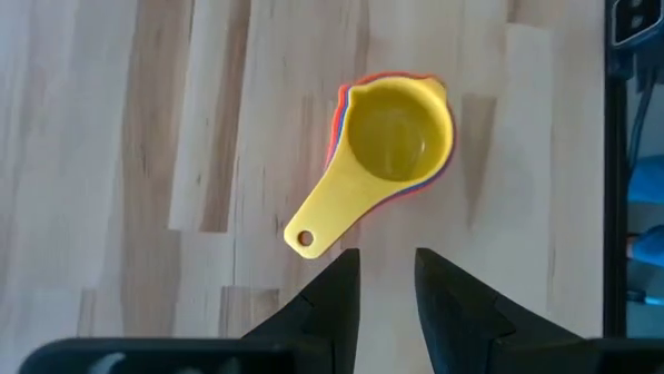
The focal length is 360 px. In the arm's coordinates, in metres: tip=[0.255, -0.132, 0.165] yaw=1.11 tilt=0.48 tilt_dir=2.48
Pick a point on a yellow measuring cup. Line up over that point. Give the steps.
Yellow measuring cup: at (392, 146)
Spot straight below the gripper: (349, 256)
Error right in the image ≈ 0.028 m
Error up in the image ≈ 0.080 m
Image right, in the arm's axes = (cos(yaw), sin(yaw)) = (cos(1.11), sin(1.11)) = (0.445, 0.896)
Image up, in the arm's axes = (-sin(yaw), cos(yaw)) = (-0.896, 0.445)
Move = error right × image right + error up × image up = 0.028 × (0.445, 0.896) + 0.080 × (-0.896, 0.445) = (-0.059, 0.061) m
Target = tip + move = (0.255, -0.132) + (-0.059, 0.061) = (0.196, -0.071) m
Length of the move = √((-0.059)² + 0.061²) = 0.085 m
Lined up already (within 0.02 m)? 0.085 ≥ 0.02, so no
